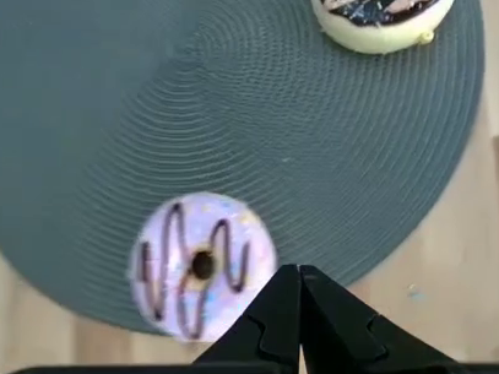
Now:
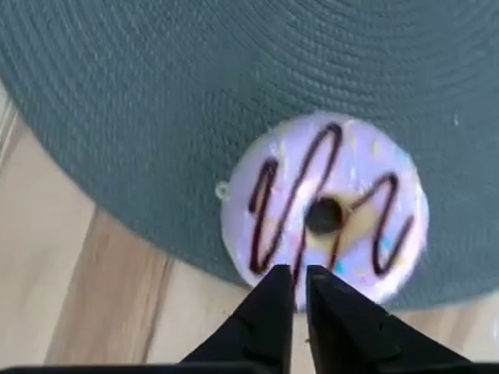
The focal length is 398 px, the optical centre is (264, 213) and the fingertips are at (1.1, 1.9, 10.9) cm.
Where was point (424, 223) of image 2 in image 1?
[262, 243]
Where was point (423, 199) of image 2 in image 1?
[257, 225]
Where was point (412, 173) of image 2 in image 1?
[239, 212]
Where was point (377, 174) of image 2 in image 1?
[212, 224]
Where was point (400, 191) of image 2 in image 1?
[232, 229]
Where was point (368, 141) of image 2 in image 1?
[200, 205]
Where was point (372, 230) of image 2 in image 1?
[222, 263]
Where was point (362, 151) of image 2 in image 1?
[198, 213]
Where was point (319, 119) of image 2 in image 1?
[168, 204]
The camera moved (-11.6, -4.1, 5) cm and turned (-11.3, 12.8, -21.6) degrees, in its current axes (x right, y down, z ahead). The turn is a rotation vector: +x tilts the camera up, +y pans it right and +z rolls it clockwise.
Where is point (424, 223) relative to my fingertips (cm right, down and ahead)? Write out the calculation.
Match in image 1: (262, 243)
Lens distortion: small
With the camera's turn undone = (262, 243) rotated by (11.3, -12.8, 21.6) degrees = (177, 145)
Parallax in x = 177 - 424 = -247 px
Pixels from centre = 177 - 264 = -87 px
Depth = (focal length * move right - pixels from centre * move ahead) / parallax = (398 * (-11.6) - (-87) * 5) / (-247) = (-4616.8 - (-435)) / (-247) = -4181.8 / (-247) = 16.9 cm
Right of the camera = (x - centre x) * depth / focal length = (424 - 264) * 16.9 / 398 = 6.8 cm
Down from the camera = (y - centre y) * depth / focal length = (223 - 213) * 16.9 / 398 = 0.4 cm
From the fingertips = (right, down, depth) - fingertips = (6.8, 0.4, 16.9) - (1.1, 1.9, 10.9) = (5.7, -1.5, 6.0) cm
Is that point where the fingertips would close? no
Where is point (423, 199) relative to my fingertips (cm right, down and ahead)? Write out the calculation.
Match in image 1: (257, 225)
Lens distortion: small
With the camera's turn undone = (257, 225) rotated by (11.3, -12.8, 21.6) degrees = (178, 126)
Parallax in x = 178 - 423 = -245 px
Pixels from centre = 178 - 264 = -86 px
Depth = (focal length * move right - pixels from centre * move ahead) / parallax = (398 * (-11.6) - (-86) * 5) / (-245) = (-4616.8 - (-430)) / (-245) = -4186.8 / (-245) = 17.1 cm
Right of the camera = (x - centre x) * depth / focal length = (423 - 264) * 17.1 / 398 = 6.8 cm
Down from the camera = (y - centre y) * depth / focal length = (199 - 213) * 17.1 / 398 = -0.6 cm
From the fingertips = (right, down, depth) - fingertips = (6.8, -0.6, 17.1) - (1.1, 1.9, 10.9) = (5.7, -2.5, 6.2) cm
Is that point where the fingertips would close? no
